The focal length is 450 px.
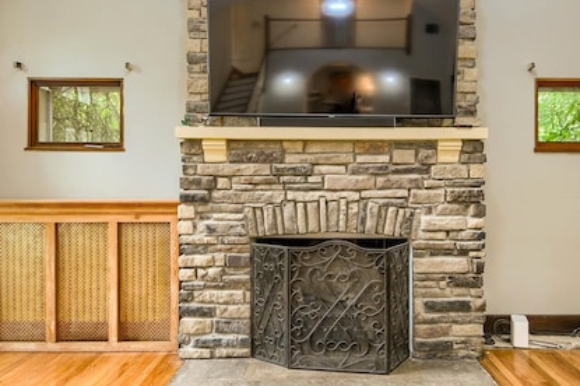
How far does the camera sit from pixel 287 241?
292cm

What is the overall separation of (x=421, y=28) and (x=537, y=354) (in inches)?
87.3

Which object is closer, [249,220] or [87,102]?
[249,220]

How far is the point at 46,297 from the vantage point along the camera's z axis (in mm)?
3161

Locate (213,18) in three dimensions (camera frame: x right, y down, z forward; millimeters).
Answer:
(-461, -1075, 2804)

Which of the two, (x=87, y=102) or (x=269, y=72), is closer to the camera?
(x=269, y=72)

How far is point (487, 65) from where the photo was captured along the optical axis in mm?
3062

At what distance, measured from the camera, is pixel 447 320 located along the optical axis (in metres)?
2.75

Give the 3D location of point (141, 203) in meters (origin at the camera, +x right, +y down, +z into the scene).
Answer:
(-0.94, 0.07, 3.03)

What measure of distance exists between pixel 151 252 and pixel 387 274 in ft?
5.14

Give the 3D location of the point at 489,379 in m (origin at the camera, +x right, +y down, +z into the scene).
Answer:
(1.13, 1.06, 2.42)

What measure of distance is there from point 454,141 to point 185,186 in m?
1.73

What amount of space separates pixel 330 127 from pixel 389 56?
57 centimetres

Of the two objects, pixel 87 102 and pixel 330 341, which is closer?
pixel 330 341

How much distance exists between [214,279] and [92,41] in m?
1.94

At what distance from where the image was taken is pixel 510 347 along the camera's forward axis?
2877mm

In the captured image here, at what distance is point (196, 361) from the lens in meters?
2.88

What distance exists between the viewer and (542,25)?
3.01 metres

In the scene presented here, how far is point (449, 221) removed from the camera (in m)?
2.75

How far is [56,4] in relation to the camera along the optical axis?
3.41 meters

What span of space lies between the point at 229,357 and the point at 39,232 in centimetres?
150
